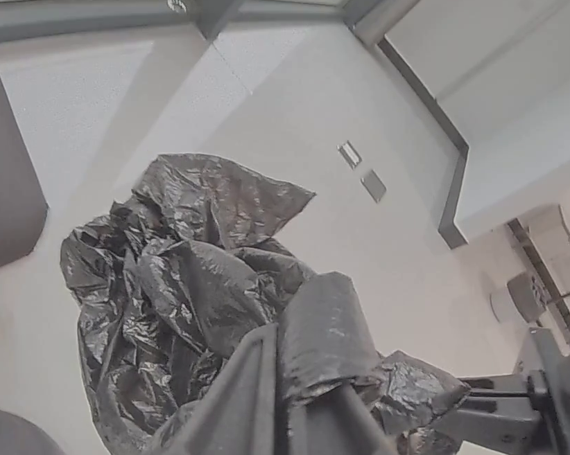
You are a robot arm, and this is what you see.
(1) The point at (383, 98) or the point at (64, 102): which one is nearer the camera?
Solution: point at (64, 102)
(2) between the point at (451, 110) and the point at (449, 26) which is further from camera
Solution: point at (451, 110)
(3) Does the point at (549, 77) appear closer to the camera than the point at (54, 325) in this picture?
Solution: nope
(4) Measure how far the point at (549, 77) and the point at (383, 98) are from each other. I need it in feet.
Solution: 3.5
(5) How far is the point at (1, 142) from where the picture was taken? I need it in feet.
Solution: 0.6
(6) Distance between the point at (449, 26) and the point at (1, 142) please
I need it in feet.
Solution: 7.7
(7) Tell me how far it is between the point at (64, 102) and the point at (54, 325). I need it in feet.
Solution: 1.5
